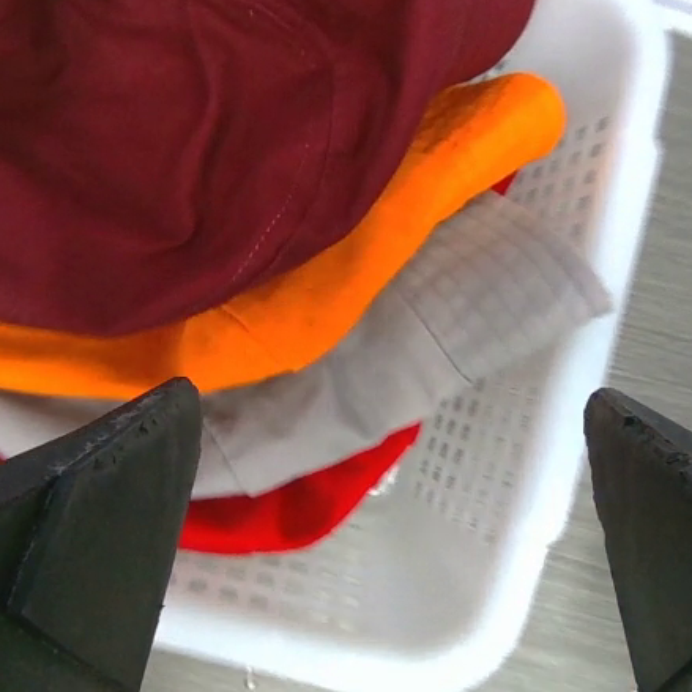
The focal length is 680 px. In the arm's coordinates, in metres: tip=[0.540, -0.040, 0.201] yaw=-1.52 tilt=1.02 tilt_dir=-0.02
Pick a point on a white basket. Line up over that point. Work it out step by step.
White basket: pixel (383, 612)
Going straight down, the gripper lands at: (366, 404)
Error right in the image ≈ 0.008 m
Error up in the image ≈ -0.072 m
Image right, in the arm's axes = (cos(yaw), sin(yaw)) = (cos(-1.52), sin(-1.52)) = (0.051, -0.999)
Image up, in the arm's axes = (-sin(yaw), cos(yaw)) = (0.999, 0.051)
Move = error right · image right + error up · image up = 0.008 · (0.051, -0.999) + (-0.072) · (0.999, 0.051) = (-0.072, -0.012) m
Goal = tip + move = (0.540, -0.040) + (-0.072, -0.012) = (0.468, -0.052) m
Length of the move = √((-0.072)² + (-0.012)²) = 0.073 m
Lined up before the move (within 0.02 m)? 0.073 ≥ 0.02, so no
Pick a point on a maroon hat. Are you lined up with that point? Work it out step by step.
Maroon hat: pixel (92, 120)
Going straight down, the gripper lands at: (366, 404)
Error right in the image ≈ -0.086 m
Error up in the image ≈ 0.084 m
Image right, in the arm's axes = (cos(yaw), sin(yaw)) = (cos(-1.52), sin(-1.52)) = (0.051, -0.999)
Image up, in the arm's axes = (-sin(yaw), cos(yaw)) = (0.999, 0.051)
Move = error right · image right + error up · image up = -0.086 · (0.051, -0.999) + 0.084 · (0.999, 0.051) = (0.080, 0.090) m
Goal = tip + move = (0.540, -0.040) + (0.080, 0.090) = (0.620, 0.050) m
Length of the move = √(0.080² + 0.090²) = 0.120 m
Lined up (within 0.02 m)? 0.120 ≥ 0.02, so no
